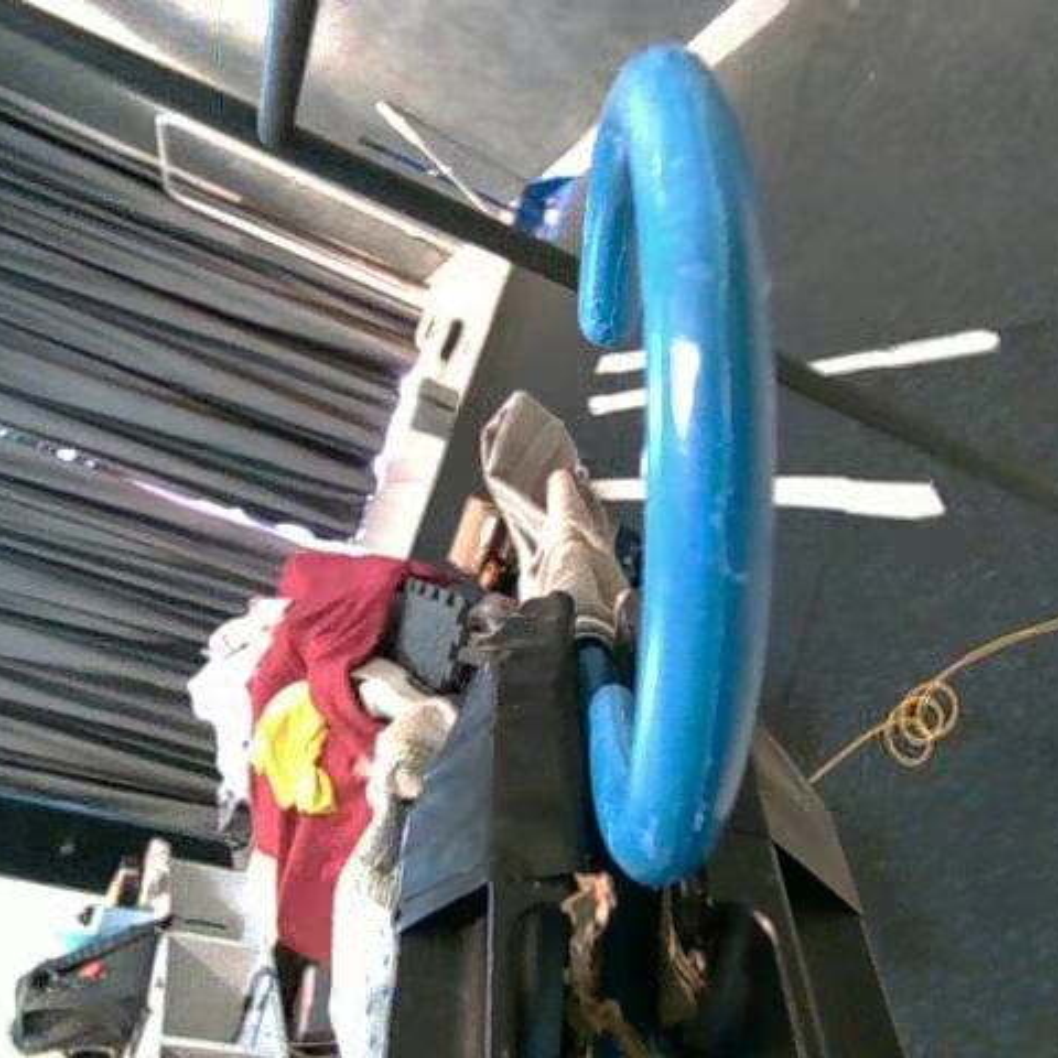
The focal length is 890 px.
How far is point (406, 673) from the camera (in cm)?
121.5
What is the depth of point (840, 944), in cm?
6.7
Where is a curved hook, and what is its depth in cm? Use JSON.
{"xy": [671, 219], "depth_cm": 5.4}
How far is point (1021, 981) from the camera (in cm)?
75.8
